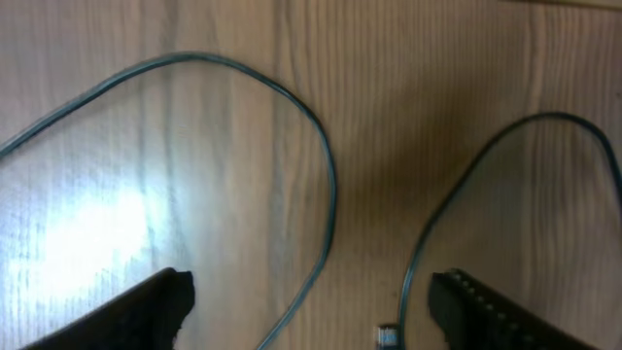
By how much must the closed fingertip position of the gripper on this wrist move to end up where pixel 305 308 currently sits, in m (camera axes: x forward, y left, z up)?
(0.124, 0.004, -0.059)

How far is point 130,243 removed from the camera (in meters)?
0.202

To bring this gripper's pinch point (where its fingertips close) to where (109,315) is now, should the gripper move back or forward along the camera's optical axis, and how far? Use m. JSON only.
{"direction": "back", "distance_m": 0.031}

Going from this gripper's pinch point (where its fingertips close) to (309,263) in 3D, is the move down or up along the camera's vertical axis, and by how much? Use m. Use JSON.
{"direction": "down", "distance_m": 0.027}

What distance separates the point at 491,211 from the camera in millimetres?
237

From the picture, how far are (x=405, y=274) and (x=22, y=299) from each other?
0.250 meters

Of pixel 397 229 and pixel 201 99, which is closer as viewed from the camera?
pixel 201 99

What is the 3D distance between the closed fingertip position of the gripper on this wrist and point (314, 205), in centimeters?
12.3

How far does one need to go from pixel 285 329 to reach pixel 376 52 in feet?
0.664

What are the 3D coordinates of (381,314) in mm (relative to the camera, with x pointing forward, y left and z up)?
(228, -49, -101)

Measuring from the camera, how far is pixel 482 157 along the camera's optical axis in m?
0.235

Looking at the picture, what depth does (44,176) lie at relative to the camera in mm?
193

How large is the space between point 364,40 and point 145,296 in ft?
0.668

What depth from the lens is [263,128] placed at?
211mm

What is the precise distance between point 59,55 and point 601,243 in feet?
1.358

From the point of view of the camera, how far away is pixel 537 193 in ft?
0.796

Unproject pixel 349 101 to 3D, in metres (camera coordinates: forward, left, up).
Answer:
(0.219, -0.025, 0.051)

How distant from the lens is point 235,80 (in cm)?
20.7

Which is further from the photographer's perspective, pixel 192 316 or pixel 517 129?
pixel 517 129

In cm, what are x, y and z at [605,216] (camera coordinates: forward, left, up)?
(25.3, -23.7, -3.3)

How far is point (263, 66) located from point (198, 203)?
3.94 inches

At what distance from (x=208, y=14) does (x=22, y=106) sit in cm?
12.6

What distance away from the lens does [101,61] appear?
0.639 feet

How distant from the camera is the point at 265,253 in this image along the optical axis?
0.702ft

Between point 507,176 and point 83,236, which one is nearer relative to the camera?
point 83,236
